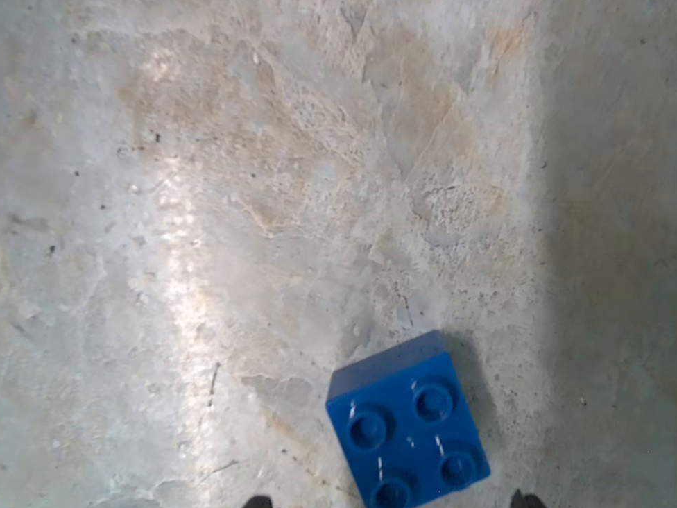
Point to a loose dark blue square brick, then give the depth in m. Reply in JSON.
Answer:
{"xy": [406, 427], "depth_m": 0.110}

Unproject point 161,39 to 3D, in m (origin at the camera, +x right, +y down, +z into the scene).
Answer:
(-0.044, -0.050, 0.122)

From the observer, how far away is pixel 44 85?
12.5cm

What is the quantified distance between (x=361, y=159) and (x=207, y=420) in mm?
79

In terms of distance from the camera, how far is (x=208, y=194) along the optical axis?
12.5cm

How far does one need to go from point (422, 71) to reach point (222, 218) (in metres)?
0.06

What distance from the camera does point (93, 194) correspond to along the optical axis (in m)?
0.13

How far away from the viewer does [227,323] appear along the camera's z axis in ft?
0.42

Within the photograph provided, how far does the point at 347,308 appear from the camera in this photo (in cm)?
12.7

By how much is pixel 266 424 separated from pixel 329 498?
27 millimetres

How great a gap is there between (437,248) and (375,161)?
0.089 feet

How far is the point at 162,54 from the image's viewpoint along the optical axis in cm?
12.2

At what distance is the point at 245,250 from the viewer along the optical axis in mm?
127

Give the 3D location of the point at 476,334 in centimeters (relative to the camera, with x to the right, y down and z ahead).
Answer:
(3.8, 2.1, 12.6)

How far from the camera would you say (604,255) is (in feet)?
0.40
